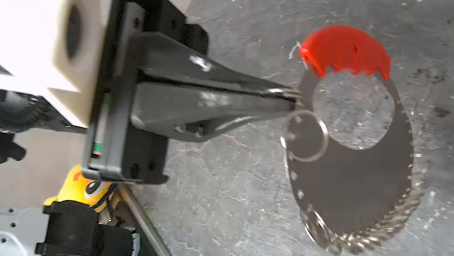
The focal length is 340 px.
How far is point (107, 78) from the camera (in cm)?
17.7
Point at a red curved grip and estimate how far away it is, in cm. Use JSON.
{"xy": [340, 47], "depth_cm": 20.3}
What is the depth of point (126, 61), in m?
0.17
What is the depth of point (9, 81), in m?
0.12
